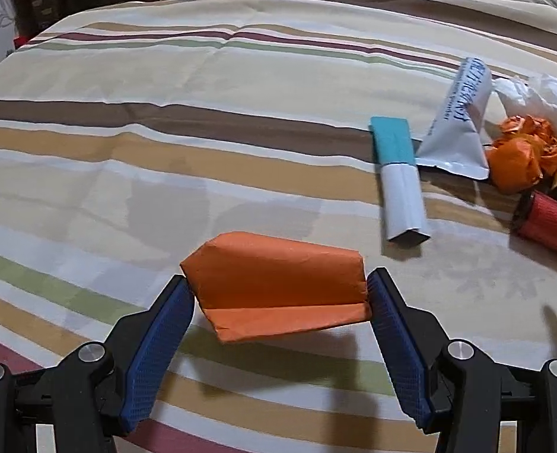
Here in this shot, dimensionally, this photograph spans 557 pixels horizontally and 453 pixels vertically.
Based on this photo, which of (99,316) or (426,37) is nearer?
(99,316)

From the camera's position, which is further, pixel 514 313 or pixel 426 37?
pixel 426 37

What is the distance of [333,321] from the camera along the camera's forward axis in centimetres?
11.1

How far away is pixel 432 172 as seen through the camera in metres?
0.190

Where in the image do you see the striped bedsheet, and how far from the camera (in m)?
[96,123], 0.219 m

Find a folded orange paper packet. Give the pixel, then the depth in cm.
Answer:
(274,295), 11.4 cm

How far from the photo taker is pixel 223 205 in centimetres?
17.6

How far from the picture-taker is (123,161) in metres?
0.196

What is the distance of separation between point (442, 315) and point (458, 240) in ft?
0.140

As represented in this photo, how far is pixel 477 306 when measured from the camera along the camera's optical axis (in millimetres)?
140

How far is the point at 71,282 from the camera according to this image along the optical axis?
0.483 ft

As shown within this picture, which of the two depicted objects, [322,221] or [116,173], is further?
[116,173]

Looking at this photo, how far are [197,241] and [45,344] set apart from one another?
8.5 cm

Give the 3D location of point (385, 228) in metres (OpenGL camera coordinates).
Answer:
(0.050, -0.001, -0.167)

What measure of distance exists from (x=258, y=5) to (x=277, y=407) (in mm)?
383

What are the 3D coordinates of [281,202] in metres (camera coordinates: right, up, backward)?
(0.001, 0.012, -0.177)

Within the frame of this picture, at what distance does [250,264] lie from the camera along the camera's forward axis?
0.112 metres

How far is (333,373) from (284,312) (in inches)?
1.40

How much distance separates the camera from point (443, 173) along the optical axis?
7.47 inches
